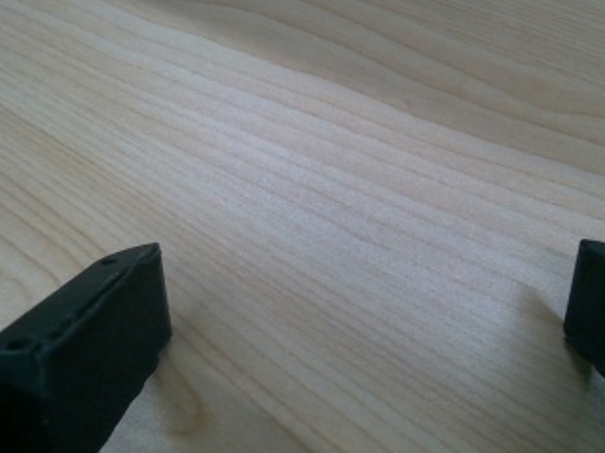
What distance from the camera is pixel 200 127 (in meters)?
0.128

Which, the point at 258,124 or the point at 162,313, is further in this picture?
the point at 258,124

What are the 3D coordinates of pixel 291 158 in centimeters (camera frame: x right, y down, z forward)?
(-0.3, -2.0, 12.1)

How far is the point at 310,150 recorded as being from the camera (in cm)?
12.1

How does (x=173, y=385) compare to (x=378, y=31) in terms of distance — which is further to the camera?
(x=378, y=31)

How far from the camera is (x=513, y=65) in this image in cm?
13.2

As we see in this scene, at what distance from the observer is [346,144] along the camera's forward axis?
0.122 metres

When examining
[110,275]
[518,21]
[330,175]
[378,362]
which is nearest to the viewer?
[110,275]

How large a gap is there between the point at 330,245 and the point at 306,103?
4.9cm

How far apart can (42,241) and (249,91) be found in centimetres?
7.3

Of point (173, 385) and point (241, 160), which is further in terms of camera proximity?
point (241, 160)

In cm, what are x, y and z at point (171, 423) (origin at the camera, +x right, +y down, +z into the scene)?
(-2.8, 4.3, 9.2)

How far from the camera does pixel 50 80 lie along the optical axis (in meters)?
0.140

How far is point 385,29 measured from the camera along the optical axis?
0.142m

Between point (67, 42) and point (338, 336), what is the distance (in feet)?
0.448

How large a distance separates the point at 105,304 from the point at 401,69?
11.3 cm

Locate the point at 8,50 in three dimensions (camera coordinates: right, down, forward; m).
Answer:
(-0.100, -0.060, 0.147)

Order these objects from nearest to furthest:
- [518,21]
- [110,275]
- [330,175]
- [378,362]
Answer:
[110,275]
[378,362]
[330,175]
[518,21]

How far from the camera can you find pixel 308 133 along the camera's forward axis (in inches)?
4.89

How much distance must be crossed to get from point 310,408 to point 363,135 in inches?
3.01

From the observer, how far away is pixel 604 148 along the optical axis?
0.116 metres

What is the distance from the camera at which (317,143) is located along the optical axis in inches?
4.82

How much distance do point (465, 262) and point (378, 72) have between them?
69mm
